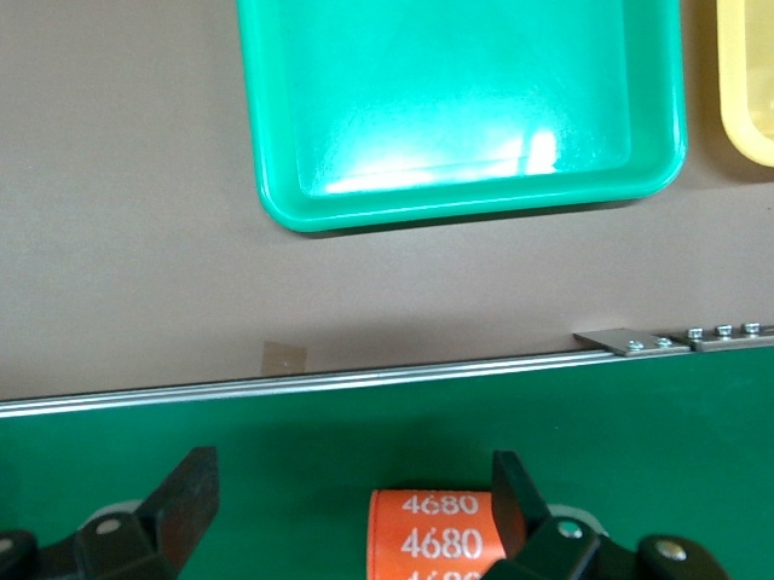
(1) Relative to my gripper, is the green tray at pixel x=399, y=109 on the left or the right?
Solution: right
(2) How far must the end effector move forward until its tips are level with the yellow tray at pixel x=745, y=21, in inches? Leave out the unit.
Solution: 5.6
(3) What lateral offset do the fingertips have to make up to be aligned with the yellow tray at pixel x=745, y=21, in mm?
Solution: 229 to the right
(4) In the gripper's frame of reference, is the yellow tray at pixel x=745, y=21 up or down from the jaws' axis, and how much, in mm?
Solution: 210 up
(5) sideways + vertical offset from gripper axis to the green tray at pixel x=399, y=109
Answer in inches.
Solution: 0.7 to the right and 6.3 up
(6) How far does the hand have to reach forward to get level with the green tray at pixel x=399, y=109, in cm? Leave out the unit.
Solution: 15.2
